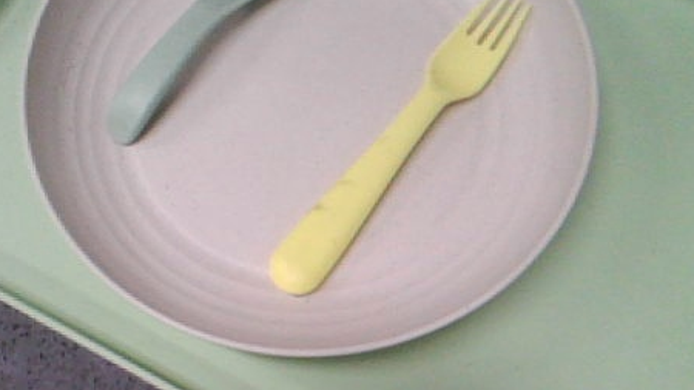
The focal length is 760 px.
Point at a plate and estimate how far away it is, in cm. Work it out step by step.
Position in the image: (187, 258)
Endpoints: (31, 144), (591, 144)
Size in the image = 591 - 31 = 560 px
True size: about 21.4 cm
Distance from the camera = focal length * true size / size in the image = 760 * 21.4 / 560 = 29.0 cm
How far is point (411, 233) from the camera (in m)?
0.306
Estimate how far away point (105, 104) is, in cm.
32.4
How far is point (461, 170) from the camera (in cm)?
31.4
